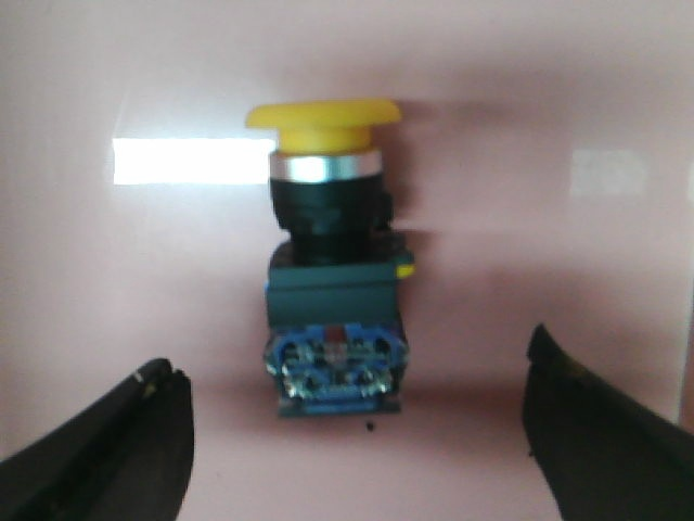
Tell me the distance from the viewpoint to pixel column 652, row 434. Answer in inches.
3.1

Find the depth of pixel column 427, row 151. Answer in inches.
6.0

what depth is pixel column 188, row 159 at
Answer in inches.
6.0

